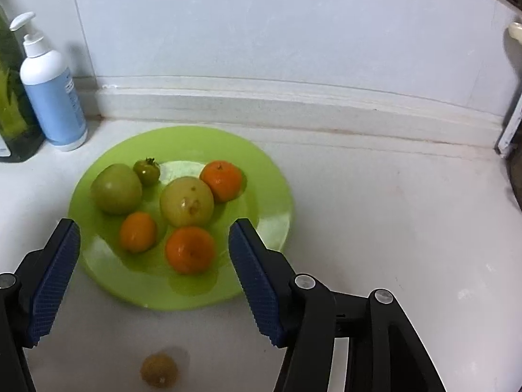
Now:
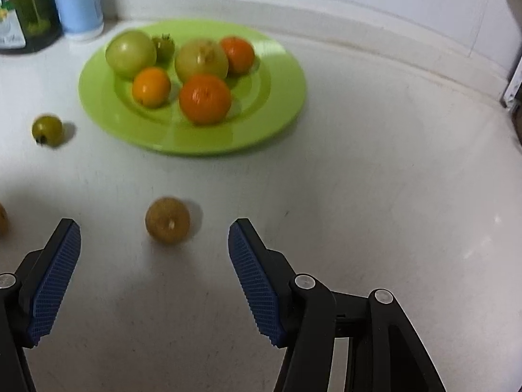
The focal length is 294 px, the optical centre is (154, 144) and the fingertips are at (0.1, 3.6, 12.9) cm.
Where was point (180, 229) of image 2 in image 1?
[170, 380]
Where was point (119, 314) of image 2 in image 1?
out of view
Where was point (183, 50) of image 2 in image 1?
[168, 192]
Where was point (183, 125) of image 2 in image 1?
[170, 271]
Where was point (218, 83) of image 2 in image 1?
[202, 235]
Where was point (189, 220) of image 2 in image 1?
[178, 372]
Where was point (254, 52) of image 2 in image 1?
[241, 175]
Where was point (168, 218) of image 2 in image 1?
[159, 375]
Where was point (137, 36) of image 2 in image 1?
[121, 172]
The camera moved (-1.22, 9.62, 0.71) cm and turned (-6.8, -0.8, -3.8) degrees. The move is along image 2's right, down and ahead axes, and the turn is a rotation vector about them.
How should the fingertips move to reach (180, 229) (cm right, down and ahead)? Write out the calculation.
In image 1: (170, 380)
Lens distortion: too large to triangulate
Depth ≈ 16.5 cm
Right of the camera ≈ 1.6 cm
Down from the camera ≈ 4.9 cm
From the fingertips = (right, down, depth) - fingertips = (1.6, 4.9, 16.5) - (0.1, 3.6, 12.9) = (1.5, 1.3, 3.6) cm
Would closing now pinch that exact spot? no
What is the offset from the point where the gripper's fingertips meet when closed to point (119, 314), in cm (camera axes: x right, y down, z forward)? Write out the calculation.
In image 1: out of view, so can't triangulate
Depth ≈ 14.9 cm
Right of the camera ≈ -2.0 cm
Down from the camera ≈ 9.9 cm
From the fingertips = (right, down, depth) - fingertips = (-2.0, 9.9, 14.9) - (0.1, 3.6, 12.9) = (-2.1, 6.3, 2.0) cm
Would closing now pinch that exact spot? no
